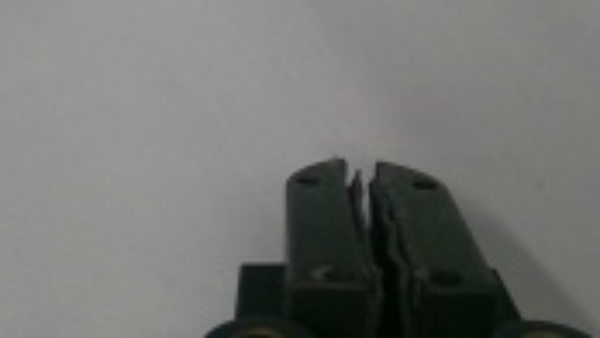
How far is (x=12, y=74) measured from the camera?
0.420 feet

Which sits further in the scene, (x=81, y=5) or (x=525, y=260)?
(x=81, y=5)

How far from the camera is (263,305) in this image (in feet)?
0.273

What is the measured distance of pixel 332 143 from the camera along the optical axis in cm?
11.9

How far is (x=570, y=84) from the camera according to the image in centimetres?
12.0

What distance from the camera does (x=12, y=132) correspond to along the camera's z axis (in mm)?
124

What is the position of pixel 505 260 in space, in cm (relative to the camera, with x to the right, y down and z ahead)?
(3.0, 1.3, 11.0)

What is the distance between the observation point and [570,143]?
11.6 cm

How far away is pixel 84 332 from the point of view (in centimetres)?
11.1

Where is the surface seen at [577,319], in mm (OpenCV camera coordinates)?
(39, 21, 107)

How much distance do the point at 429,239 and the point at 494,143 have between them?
0.041m

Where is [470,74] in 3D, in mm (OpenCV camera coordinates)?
(27, -15, 121)

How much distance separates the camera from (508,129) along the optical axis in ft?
0.386

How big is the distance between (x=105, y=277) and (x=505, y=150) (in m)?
0.064

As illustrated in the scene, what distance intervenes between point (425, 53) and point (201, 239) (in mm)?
47

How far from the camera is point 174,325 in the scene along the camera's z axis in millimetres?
110

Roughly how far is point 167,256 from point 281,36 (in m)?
0.041

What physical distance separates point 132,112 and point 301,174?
0.032 metres

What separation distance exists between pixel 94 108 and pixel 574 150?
3.03 inches
